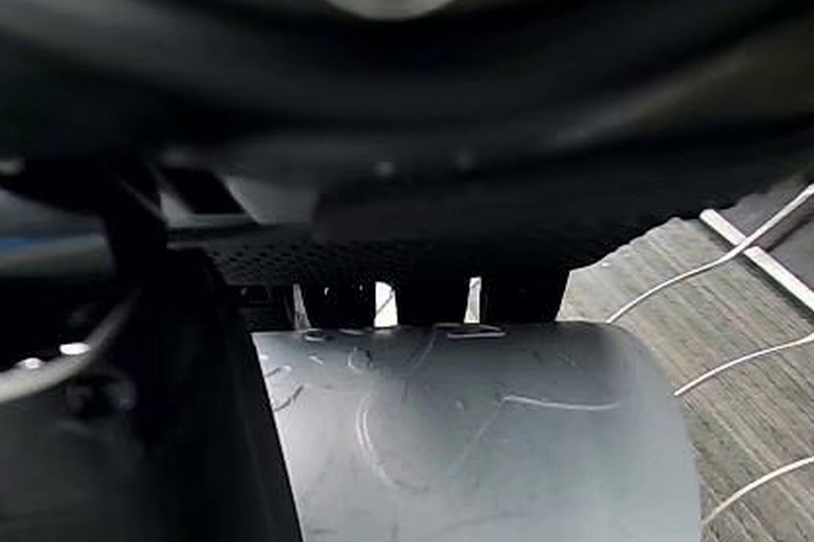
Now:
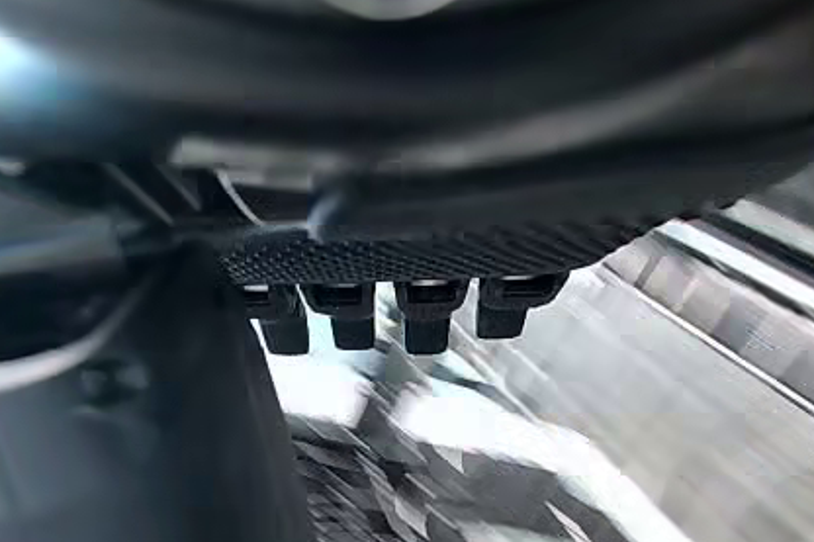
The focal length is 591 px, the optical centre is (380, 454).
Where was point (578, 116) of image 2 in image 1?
on the gripper
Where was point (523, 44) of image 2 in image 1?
on the gripper
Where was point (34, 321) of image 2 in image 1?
on the gripper
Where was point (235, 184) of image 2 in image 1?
on the gripper
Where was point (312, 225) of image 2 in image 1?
on the gripper
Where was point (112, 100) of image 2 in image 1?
on the gripper
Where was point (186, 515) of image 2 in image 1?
on the gripper
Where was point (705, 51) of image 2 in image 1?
on the gripper
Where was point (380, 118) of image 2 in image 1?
on the gripper
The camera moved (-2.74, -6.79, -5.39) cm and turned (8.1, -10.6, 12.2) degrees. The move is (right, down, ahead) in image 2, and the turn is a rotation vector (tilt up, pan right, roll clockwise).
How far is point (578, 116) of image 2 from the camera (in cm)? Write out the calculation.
Same point in image 1: it moves with the camera, so can't triangulate
Estimated depth: about 4.9 cm
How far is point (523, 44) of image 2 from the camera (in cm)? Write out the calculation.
Same point in image 1: it moves with the camera, so can't triangulate
Estimated depth: about 4.3 cm
